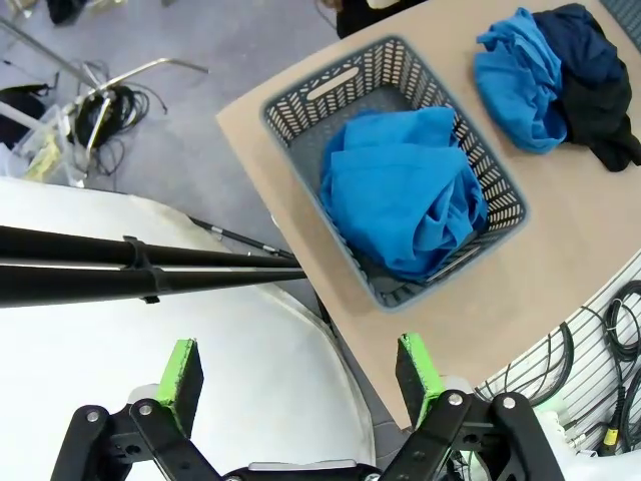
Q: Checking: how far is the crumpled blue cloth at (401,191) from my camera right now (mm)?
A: ~377 millimetres
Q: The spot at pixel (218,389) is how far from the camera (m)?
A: ~0.626 metres
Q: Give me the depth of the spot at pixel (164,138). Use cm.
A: ~157.2 centimetres
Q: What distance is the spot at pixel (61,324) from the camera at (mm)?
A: ~484 millimetres
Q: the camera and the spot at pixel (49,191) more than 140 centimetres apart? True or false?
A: false
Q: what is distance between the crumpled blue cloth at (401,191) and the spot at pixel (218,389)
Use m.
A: ~0.495 metres
